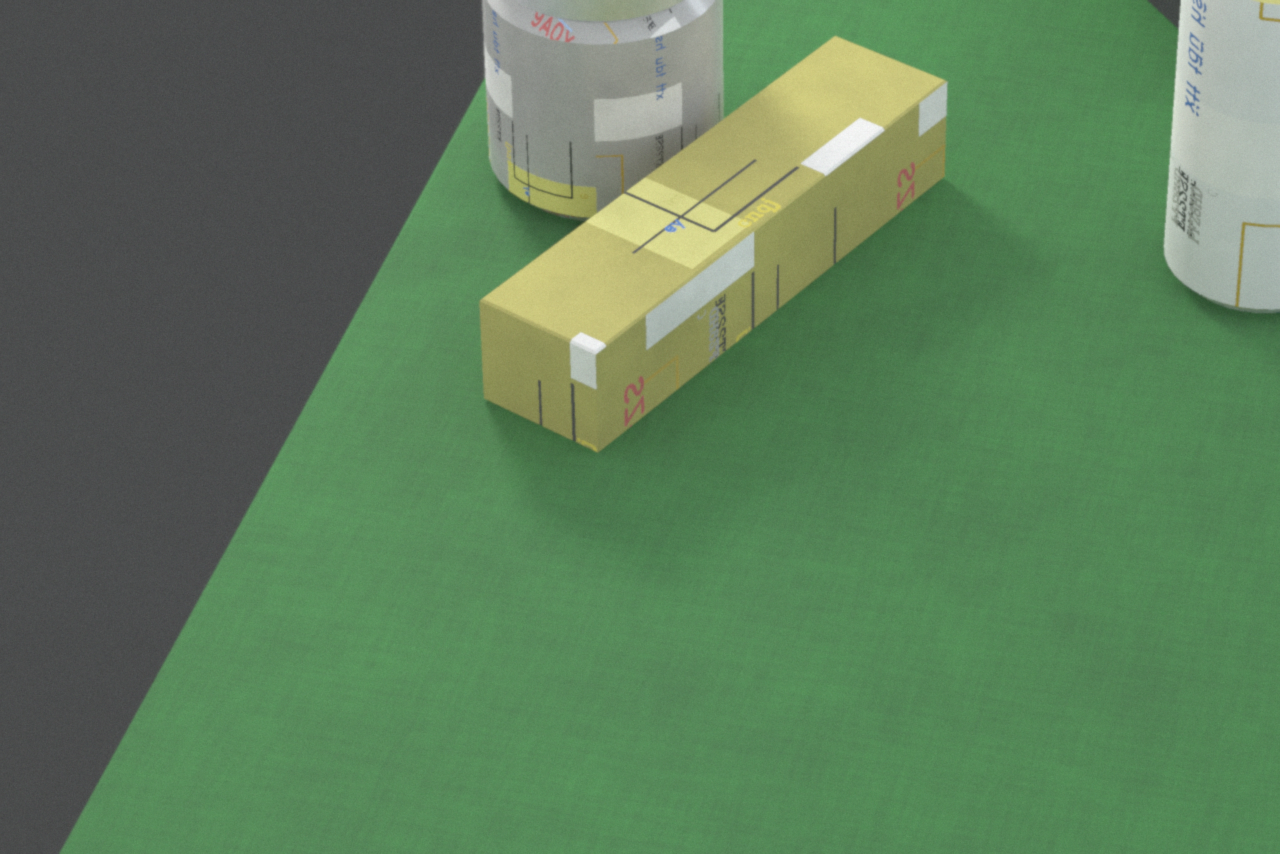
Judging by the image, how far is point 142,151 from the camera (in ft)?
10.628

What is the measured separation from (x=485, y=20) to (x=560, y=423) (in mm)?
158

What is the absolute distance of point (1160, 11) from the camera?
1629 millimetres

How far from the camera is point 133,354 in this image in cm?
304.7

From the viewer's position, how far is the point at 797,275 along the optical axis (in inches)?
58.76

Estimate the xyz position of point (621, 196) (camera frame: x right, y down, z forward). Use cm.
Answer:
(-0.6, -7.6, 147.4)

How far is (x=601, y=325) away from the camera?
141.8cm

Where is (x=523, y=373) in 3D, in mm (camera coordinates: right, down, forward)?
(-37, -17, 1435)

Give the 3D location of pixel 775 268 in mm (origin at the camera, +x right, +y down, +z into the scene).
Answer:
(45, -52, 1479)

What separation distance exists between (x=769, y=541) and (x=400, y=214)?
179.8 cm

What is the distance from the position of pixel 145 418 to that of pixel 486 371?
5.149 ft

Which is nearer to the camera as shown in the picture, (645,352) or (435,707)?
(435,707)

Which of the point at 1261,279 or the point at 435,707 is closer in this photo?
the point at 435,707

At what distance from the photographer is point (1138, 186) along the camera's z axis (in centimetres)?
154.4

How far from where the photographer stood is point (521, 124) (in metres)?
1.514

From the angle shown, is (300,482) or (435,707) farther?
(300,482)

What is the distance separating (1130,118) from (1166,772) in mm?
340

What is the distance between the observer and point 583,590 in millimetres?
1379

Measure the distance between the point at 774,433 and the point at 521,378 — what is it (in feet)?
0.272

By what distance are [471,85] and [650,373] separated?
1880 mm

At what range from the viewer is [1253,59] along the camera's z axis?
4.658 ft
